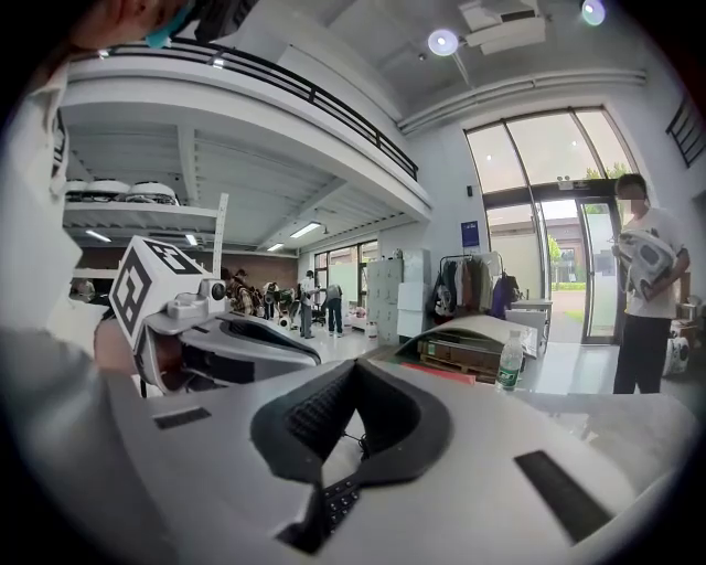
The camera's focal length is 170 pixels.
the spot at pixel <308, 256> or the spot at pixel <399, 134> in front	the spot at pixel <399, 134>
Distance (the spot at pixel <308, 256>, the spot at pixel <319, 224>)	2.51 m
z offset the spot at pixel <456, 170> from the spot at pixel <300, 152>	1.32 m
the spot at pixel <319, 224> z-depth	3.17 m
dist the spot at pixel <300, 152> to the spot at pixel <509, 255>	3.48 m
